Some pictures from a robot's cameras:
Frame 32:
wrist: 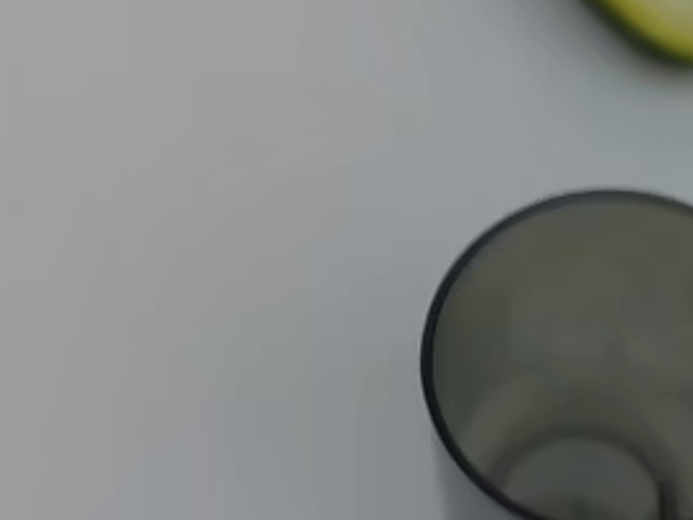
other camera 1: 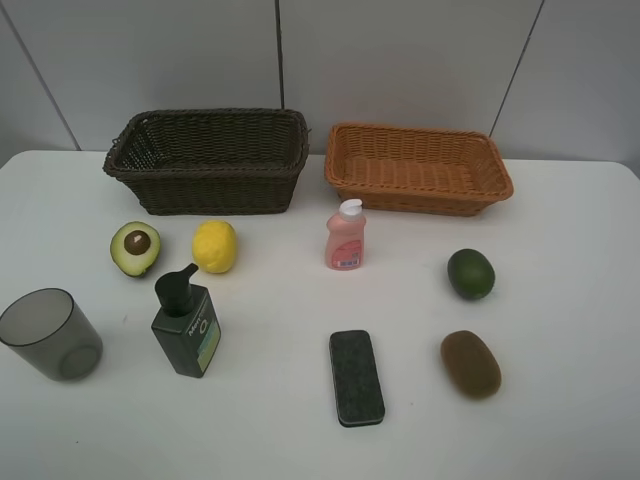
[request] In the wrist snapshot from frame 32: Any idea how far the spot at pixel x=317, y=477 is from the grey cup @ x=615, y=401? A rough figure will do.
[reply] Looks like 74 mm.
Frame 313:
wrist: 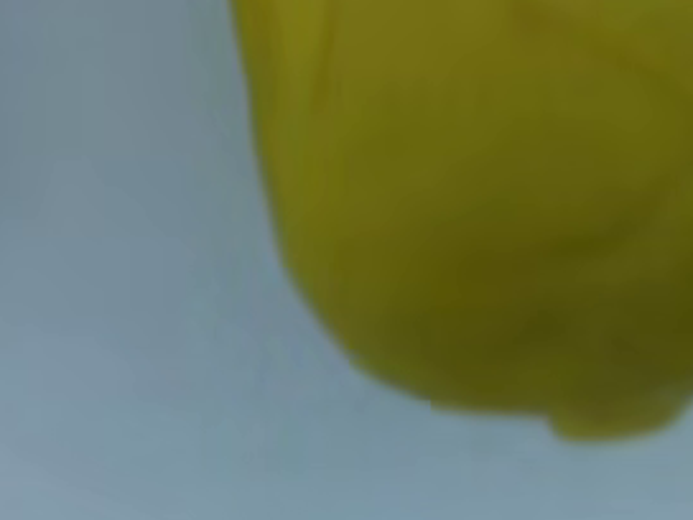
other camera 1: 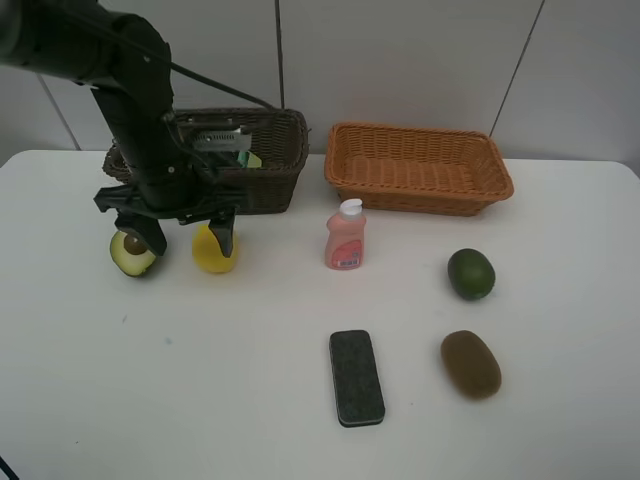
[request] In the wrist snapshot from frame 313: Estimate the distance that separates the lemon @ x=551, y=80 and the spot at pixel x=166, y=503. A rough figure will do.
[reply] ~93 mm
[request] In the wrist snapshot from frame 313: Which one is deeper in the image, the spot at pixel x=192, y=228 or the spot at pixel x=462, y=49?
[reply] It would be the spot at pixel x=192, y=228.
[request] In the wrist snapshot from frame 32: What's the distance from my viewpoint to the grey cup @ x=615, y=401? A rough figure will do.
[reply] The camera is 349 mm from the grey cup @ x=615, y=401.
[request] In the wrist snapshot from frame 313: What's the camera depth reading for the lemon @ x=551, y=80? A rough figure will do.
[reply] Approximately 133 mm.
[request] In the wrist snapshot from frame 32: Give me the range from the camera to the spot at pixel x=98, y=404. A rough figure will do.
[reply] I'd estimate 381 mm.
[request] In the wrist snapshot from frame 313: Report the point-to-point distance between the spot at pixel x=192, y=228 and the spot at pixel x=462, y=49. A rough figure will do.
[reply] approx 67 mm
